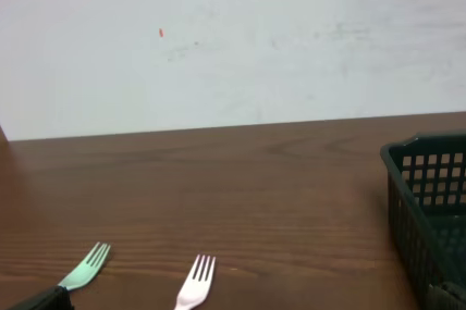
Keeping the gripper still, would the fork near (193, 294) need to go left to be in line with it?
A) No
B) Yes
A
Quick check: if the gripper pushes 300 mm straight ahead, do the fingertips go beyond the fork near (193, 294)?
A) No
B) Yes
B
